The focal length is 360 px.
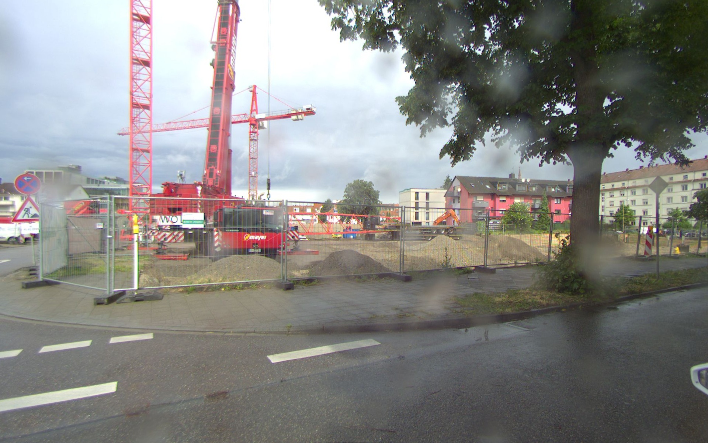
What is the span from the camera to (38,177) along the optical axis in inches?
423

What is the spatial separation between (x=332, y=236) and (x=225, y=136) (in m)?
20.9

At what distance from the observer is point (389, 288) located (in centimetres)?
843

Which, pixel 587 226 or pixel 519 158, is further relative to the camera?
pixel 519 158

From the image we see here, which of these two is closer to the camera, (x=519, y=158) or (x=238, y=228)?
(x=519, y=158)

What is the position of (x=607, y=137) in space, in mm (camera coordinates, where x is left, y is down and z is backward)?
(-5984, -1992, -8671)

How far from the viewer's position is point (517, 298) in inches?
288

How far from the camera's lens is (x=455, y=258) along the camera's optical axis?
87.8 feet

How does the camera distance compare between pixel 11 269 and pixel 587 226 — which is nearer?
pixel 587 226

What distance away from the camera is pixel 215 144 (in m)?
24.1

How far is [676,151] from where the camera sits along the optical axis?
1709 cm

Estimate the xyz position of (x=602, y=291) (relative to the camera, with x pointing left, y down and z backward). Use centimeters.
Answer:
(-565, 148, -836)

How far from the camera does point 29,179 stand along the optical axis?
34.7ft

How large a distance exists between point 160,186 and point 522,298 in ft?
64.2

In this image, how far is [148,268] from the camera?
12.7 m

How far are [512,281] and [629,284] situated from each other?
333 centimetres

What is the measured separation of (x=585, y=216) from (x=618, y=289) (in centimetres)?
203

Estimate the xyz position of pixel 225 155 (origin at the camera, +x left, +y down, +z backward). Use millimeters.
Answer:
(9376, -4747, -26044)

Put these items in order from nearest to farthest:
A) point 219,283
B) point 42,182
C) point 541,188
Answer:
point 219,283 < point 42,182 < point 541,188

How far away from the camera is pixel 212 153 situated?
23.9 metres

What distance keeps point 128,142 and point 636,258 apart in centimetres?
4311

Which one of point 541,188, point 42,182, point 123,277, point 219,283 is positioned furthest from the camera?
point 541,188

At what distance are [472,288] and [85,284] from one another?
9.02 m
